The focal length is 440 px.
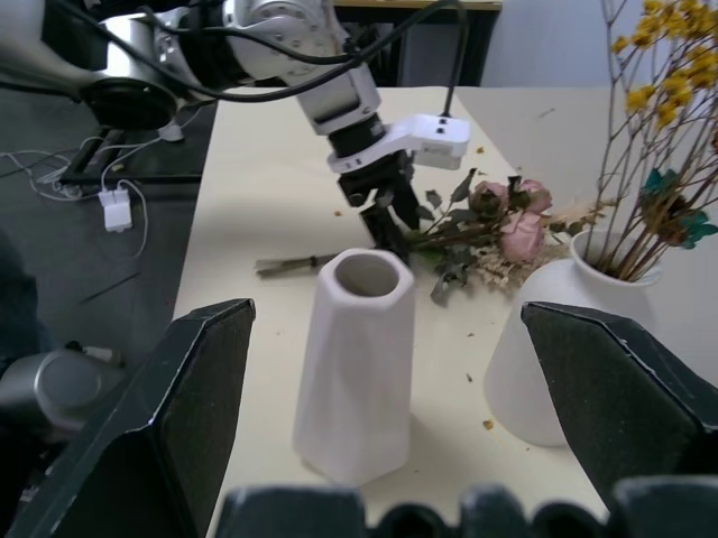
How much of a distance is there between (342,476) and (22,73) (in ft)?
1.14

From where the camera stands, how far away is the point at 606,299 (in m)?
0.24

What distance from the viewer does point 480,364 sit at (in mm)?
346

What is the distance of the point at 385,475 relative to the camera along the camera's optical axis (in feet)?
0.90

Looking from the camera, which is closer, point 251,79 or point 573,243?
point 573,243

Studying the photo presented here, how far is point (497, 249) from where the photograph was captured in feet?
1.35

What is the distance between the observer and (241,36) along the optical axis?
12.07 inches

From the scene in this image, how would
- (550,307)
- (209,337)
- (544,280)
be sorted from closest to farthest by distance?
1. (209,337)
2. (550,307)
3. (544,280)

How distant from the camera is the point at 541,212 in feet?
1.35

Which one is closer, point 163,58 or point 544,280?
point 544,280

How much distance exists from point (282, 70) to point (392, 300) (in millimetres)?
222

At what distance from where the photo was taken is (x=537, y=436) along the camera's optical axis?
0.30 m

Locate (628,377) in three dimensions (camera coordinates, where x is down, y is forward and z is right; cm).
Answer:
(1.7, 6.8, 4.3)

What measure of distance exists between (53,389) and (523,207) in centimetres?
45.6

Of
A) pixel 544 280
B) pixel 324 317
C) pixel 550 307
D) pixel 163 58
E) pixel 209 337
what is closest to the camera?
pixel 209 337

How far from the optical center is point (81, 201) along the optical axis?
63.86 inches

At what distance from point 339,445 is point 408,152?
0.797 feet

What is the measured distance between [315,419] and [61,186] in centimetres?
183.7

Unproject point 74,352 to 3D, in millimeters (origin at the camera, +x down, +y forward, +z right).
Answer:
(83, 433, -278)

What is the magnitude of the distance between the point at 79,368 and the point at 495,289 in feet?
1.33

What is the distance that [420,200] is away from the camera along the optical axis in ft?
1.69

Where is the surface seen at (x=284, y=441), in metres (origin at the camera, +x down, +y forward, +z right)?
(0.111, 0.284, -0.046)

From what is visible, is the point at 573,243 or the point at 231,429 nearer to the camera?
the point at 231,429
